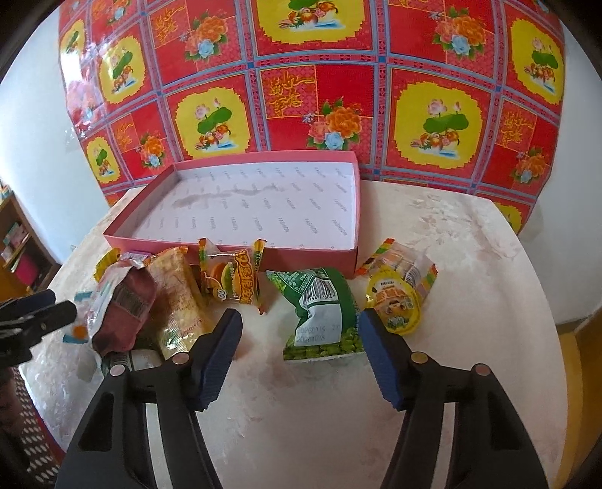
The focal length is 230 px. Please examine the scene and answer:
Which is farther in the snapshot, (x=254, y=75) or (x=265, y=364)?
(x=254, y=75)

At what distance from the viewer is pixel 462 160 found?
0.23 metres

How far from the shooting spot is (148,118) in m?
0.26

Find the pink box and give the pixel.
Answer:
(267,261)

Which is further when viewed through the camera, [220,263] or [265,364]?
[220,263]

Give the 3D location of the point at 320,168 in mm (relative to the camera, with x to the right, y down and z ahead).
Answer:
(24, -108, 284)

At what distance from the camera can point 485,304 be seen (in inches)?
5.40

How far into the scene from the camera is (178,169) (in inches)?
12.43

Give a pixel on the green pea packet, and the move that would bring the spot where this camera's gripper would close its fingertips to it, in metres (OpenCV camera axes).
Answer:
(324, 316), offset (0.011, -0.003, -0.014)

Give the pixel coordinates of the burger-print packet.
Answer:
[231, 278]

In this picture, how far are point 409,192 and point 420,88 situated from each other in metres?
0.13

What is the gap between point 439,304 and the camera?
5.75 inches

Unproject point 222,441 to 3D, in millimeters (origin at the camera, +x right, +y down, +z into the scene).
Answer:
(-46, 110, 96)

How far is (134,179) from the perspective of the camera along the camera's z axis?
34.7 cm

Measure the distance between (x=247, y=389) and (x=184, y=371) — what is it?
0.07 metres

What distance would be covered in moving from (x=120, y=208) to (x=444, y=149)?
493mm

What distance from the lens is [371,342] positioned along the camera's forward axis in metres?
0.09

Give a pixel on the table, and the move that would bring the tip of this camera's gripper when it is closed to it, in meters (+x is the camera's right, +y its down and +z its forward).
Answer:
(470, 241), offset (0.165, -0.047, 0.054)

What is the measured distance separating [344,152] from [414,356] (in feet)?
0.82

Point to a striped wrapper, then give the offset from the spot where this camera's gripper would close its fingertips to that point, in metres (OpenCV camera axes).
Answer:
(406, 263), offset (0.073, -0.028, 0.022)

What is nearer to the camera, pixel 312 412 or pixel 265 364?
pixel 312 412

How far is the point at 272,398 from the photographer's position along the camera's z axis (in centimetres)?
11.6

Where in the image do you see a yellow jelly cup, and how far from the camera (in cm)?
(395,305), 13.3 cm
